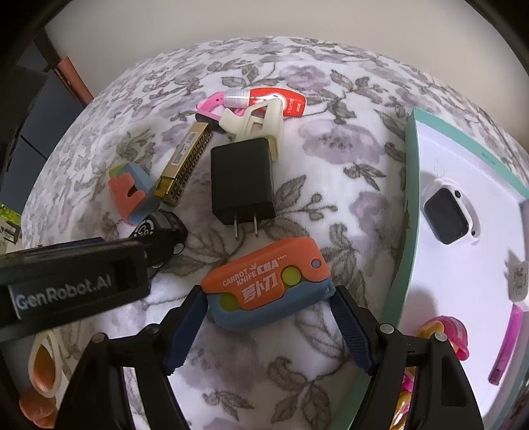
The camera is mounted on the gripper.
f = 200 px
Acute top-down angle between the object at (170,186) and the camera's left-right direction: 72°
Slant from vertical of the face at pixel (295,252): 88°
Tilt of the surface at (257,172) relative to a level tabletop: 6°
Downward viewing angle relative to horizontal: 64°
